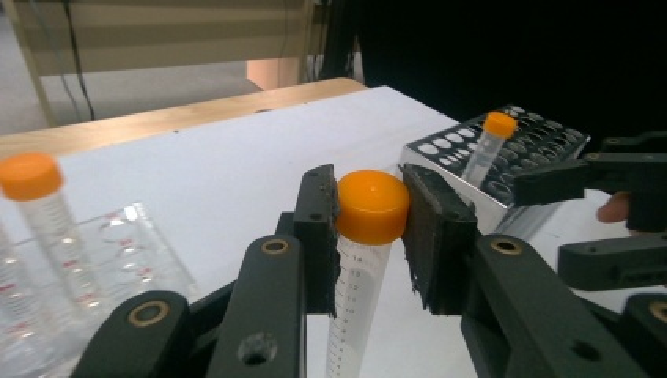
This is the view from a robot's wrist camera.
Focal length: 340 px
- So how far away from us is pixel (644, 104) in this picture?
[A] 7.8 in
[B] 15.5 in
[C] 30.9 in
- [C]
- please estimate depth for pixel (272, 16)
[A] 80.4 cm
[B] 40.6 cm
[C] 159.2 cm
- [C]
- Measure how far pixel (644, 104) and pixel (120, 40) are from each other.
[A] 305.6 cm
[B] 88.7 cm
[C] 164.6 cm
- [C]
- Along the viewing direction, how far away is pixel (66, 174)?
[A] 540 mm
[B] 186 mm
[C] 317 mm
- [C]
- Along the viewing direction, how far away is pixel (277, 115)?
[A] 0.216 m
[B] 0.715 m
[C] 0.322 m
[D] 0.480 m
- [D]
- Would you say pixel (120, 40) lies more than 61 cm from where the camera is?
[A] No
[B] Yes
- [B]
